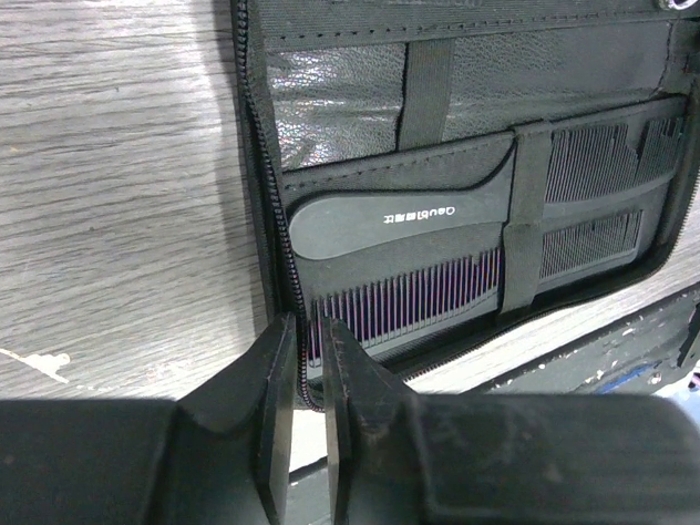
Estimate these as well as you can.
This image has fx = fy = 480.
Determine the additional camera distance of the case at x=345, y=91 over point x=250, y=372. In centimeters, please. Round it. Answer in a sentence.
With point x=250, y=372 set to zero depth, the case at x=345, y=91 sits at 5 centimetres.
Is the camera more than 10 centimetres away from point x=304, y=333?
Yes
How far back from the lens is point x=244, y=462 (centimeters)? Round it. Answer in a sentence.
In camera coordinates, point x=244, y=462 has a depth of 5 centimetres.
Point x=398, y=95 is how far from the camera (centimeters)? Round it. Answer in a sentence.
The z-distance from the camera to point x=398, y=95 is 15 centimetres.
